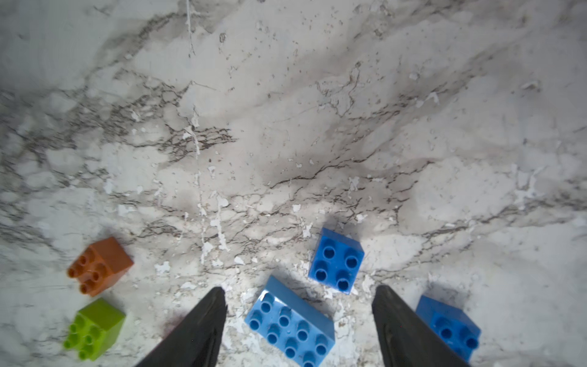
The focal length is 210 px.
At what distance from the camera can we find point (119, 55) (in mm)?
174

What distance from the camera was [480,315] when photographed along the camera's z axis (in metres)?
0.15

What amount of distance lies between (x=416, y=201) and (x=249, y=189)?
0.421ft

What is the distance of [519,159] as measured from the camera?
0.14m

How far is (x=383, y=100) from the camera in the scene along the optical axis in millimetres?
150

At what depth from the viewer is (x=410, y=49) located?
146 mm

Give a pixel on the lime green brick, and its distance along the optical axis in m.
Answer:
(93, 328), 0.175 m

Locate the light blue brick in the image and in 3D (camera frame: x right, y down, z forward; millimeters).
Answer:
(290, 324), at (-3, 97, 151)

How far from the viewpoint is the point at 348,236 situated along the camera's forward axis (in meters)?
0.16

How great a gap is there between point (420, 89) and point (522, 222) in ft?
0.37

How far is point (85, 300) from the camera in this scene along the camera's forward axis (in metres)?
0.20

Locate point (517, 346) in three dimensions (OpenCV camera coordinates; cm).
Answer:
(16.5, 11.4, 15.2)

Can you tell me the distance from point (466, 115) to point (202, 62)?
0.20m

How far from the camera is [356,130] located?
15.4cm

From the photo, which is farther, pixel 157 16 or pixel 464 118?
pixel 157 16

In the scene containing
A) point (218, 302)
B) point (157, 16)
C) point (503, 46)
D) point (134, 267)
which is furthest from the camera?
point (134, 267)

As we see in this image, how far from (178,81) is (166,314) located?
19.1 cm

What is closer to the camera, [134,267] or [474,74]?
[474,74]

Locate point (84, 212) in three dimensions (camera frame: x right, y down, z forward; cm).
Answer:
(-19.5, 2.6, 18.9)
